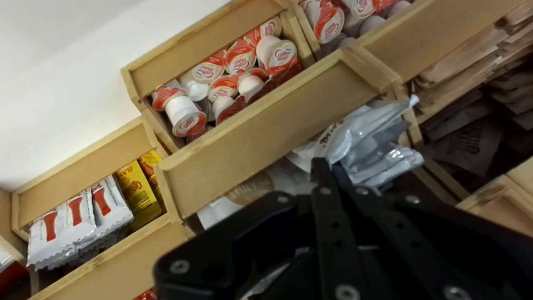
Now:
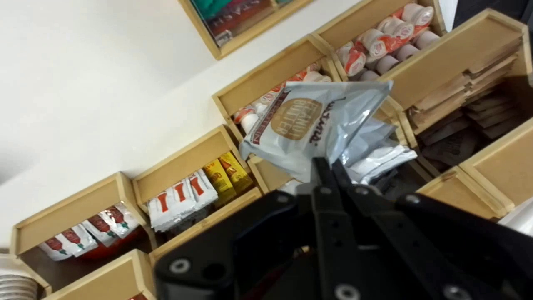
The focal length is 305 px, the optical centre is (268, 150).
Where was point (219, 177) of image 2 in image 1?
[139, 187]
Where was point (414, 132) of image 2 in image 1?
[418, 122]
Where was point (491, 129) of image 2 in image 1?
[526, 116]
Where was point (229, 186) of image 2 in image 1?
[152, 200]
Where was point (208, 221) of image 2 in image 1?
[106, 257]
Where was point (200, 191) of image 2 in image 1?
[106, 210]
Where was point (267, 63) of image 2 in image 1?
[203, 22]
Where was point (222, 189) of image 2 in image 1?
[142, 205]
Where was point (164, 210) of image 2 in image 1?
[49, 238]
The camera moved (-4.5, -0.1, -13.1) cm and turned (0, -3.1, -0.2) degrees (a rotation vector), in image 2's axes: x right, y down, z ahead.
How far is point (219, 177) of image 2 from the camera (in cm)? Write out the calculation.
Match in image 1: (139, 187)
Lens distortion: small
With the camera's turn undone = (139, 187) rotated by (0, 3.1, 0.2) degrees = (158, 186)
Shift in x = 158 - 219 = -61 px
Pixels from centre = 158 - 268 = -110 px
Depth = (focal length · move right - pixels from centre · move ahead) / shift = (305 · (-4.5) - (-110) · (-13.1)) / (-61) = (-1372.5 - 1441) / (-61) = -2813.5 / (-61) = 46.1 cm
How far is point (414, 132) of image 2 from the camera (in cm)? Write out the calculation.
Match in image 1: (418, 122)
Lens distortion: small
With the camera's turn undone = (418, 122) rotated by (0, 3.1, 0.2) degrees = (439, 122)
Shift in x = 439 - 414 = 25 px
Pixels from centre = 439 - 268 = 171 px
Depth = (focal length · move right - pixels from centre · move ahead) / shift = (305 · (-4.5) - 171 · (-13.1)) / 25 = (-1372.5 - (-2240.1)) / 25 = 867.6 / 25 = 34.7 cm
